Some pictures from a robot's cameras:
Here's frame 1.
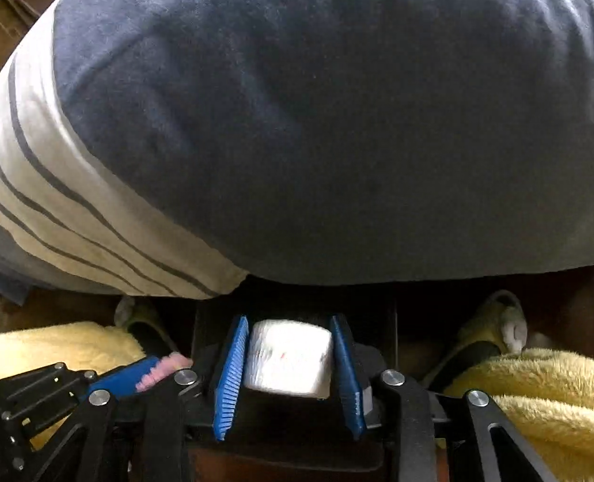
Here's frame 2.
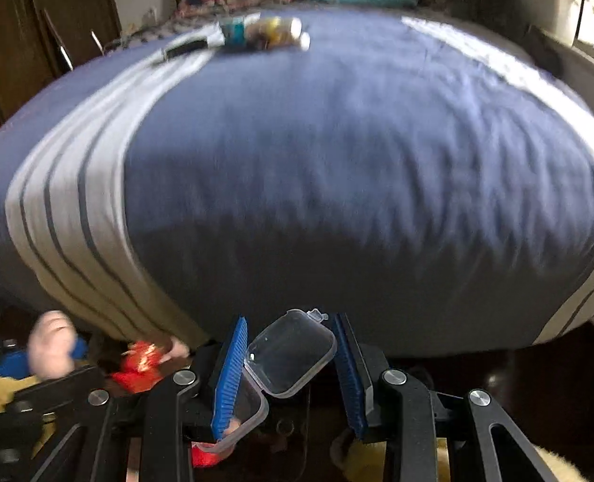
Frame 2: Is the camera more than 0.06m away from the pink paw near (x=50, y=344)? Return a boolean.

true

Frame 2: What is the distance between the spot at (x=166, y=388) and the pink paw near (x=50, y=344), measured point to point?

0.097m

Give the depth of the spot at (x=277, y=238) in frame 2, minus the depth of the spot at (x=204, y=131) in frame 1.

0.091m

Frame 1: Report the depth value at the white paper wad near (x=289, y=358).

0.094m

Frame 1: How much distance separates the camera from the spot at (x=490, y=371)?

0.219m

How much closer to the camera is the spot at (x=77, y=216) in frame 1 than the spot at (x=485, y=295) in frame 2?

0.056m

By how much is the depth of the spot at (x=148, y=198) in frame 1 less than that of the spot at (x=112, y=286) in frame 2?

0.110m

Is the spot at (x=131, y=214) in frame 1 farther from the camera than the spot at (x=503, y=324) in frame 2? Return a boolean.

false

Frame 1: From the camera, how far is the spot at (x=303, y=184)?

0.112m

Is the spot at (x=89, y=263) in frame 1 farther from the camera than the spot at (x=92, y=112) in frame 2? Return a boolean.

false

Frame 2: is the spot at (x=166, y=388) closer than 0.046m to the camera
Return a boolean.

false

